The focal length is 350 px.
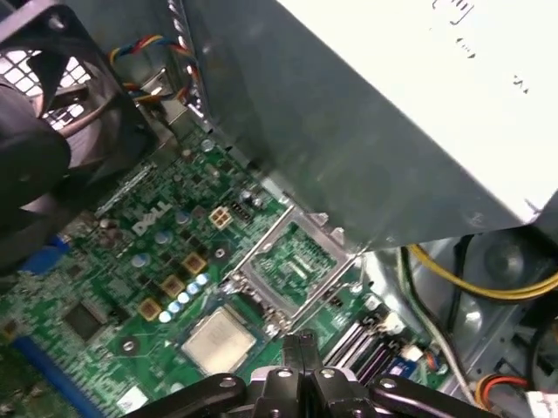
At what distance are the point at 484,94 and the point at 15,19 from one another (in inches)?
4.58

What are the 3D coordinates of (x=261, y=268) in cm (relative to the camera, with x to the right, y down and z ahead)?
(-1.1, 3.5, 21.6)

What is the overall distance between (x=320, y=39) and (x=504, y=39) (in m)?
0.05

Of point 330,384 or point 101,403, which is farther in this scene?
point 101,403

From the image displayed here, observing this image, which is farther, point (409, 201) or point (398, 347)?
point (398, 347)

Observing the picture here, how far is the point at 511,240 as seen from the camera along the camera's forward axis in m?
0.24

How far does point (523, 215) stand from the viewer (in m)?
0.08

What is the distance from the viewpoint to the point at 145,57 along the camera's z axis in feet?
0.57

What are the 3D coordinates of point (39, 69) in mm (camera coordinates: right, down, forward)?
(-70, -42, 99)

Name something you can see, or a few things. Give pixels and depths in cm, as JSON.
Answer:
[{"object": "cpu", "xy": [219, 338], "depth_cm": 20.1}, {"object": "socket bracket", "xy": [292, 262], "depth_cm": 21.9}]

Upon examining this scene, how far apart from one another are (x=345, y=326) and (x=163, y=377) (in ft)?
0.37

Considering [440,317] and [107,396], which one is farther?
[440,317]

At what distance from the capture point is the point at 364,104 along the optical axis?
0.10m

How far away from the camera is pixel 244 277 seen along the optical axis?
0.689 feet

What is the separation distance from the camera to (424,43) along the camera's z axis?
0.09 meters

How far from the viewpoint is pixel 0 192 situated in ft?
0.38

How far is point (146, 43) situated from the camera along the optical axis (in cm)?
14.5

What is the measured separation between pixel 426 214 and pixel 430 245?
13.6 centimetres
